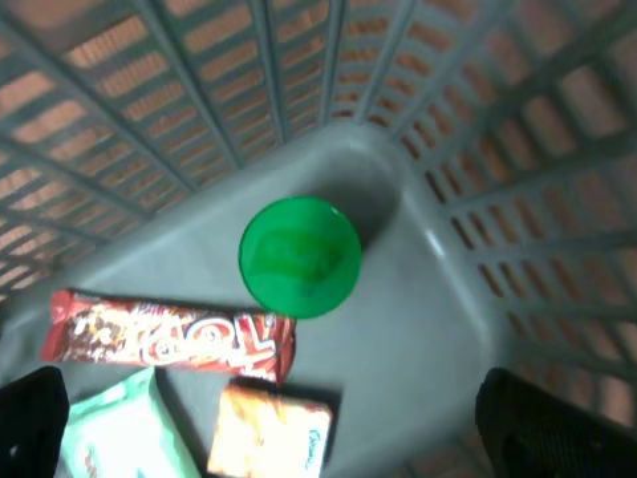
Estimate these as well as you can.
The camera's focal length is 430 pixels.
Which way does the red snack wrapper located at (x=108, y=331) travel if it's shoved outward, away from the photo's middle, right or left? left
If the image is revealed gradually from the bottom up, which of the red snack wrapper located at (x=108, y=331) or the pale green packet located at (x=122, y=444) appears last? the red snack wrapper
